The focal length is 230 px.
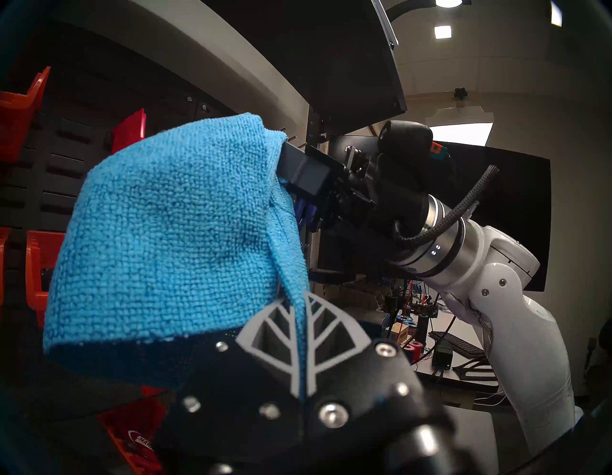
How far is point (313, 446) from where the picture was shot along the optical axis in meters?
0.048

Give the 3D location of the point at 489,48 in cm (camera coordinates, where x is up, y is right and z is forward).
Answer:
(151.6, 147.5, 138.2)

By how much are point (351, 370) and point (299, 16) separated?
0.605 meters

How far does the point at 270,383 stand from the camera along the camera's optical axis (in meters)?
0.065

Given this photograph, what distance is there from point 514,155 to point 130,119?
802 mm

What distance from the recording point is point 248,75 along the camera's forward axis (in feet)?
2.195

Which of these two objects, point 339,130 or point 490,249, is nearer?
point 490,249

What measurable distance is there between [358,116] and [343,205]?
0.728m

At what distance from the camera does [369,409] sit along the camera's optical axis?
0.186 feet

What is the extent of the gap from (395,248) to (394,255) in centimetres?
1.0

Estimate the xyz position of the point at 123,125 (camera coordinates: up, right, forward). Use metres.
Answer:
(0.147, -0.235, 0.259)

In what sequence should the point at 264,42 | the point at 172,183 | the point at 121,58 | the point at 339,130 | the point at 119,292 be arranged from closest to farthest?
the point at 119,292
the point at 172,183
the point at 121,58
the point at 264,42
the point at 339,130

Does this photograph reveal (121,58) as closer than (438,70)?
Yes

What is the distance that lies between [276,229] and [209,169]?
48mm

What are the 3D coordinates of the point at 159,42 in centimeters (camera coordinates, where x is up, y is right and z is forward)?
(43.9, -32.7, 41.7)

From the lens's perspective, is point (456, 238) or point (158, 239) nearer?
point (158, 239)

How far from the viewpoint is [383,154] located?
7.29 inches

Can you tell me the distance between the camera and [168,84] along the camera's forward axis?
0.360 m

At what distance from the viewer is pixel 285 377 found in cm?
6.7

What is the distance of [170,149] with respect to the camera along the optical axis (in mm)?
111

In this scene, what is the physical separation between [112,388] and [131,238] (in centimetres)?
40.0

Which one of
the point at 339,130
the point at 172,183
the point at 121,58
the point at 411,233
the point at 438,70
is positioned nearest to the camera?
the point at 172,183

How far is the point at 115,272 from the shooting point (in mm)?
87
